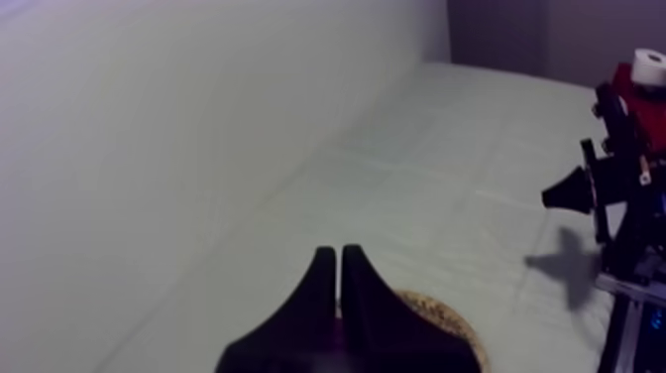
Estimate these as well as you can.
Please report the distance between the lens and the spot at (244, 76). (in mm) Approximately 730 millimeters.
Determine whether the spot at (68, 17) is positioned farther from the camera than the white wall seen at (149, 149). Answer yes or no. No.
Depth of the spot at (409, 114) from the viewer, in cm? Somewhere near 108.0 centimeters.
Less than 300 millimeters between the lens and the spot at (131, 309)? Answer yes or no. No.
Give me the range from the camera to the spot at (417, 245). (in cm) I'd say 70.9 centimeters.
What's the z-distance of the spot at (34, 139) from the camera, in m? It's about 0.438 meters away.
